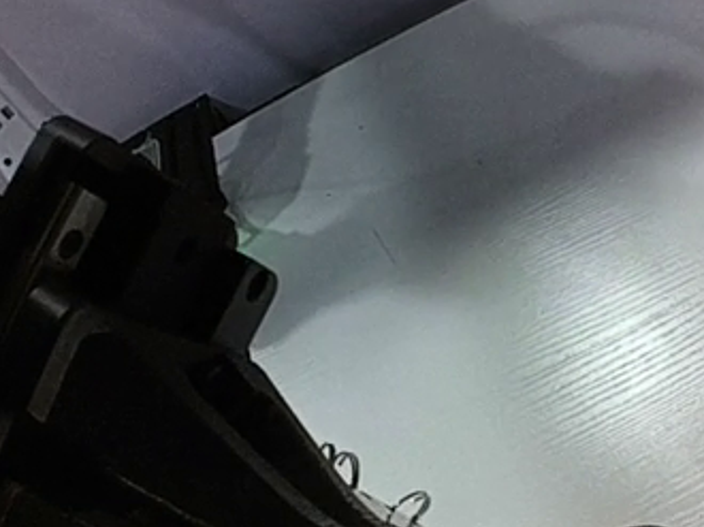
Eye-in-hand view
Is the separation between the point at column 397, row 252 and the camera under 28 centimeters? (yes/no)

No.

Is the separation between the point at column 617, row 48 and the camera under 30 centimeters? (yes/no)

No.

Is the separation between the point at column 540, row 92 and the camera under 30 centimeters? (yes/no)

No.

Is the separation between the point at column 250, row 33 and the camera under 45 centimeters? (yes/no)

No.

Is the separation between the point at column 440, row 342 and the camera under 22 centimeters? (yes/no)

No.

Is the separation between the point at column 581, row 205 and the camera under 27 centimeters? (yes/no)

No.

